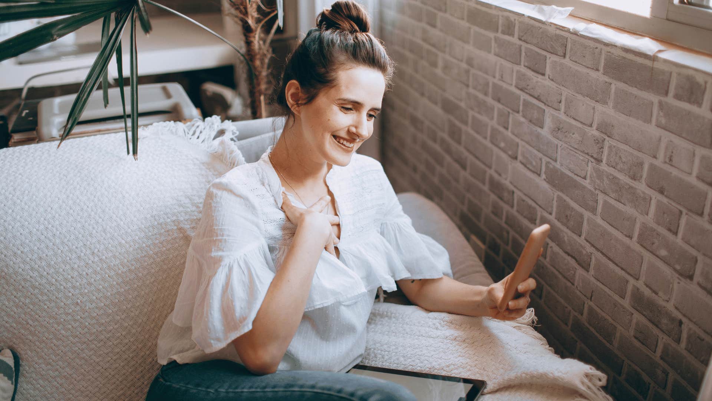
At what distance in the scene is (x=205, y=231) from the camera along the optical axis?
1.19m

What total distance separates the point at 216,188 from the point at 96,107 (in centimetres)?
104

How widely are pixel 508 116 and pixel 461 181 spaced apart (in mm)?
409

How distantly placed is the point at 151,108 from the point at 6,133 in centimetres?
54

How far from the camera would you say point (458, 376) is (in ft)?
4.15

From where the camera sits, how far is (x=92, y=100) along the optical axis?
6.72ft

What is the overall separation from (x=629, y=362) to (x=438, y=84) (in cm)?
119

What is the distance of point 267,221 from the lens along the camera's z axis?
1.25m

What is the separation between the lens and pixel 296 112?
1.28 metres

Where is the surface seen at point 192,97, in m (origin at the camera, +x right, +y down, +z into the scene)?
(-0.97, -0.62, 3.35)

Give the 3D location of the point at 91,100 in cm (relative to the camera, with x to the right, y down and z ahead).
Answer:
(-96, -36, 204)

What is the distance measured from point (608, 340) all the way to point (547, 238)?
329mm

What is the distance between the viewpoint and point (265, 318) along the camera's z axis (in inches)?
43.2

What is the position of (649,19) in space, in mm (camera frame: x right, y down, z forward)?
(653, -403, 1251)

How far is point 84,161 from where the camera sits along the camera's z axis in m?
1.44

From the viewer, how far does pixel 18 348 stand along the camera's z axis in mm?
1242

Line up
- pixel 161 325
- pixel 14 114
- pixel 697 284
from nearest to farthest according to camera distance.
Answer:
1. pixel 697 284
2. pixel 161 325
3. pixel 14 114

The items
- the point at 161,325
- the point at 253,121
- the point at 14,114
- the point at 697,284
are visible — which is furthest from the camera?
the point at 14,114

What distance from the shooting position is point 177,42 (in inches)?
115

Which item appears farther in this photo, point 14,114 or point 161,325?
point 14,114

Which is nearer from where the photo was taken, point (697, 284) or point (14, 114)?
point (697, 284)

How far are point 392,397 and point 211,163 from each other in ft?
2.65

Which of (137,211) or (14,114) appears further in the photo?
(14,114)
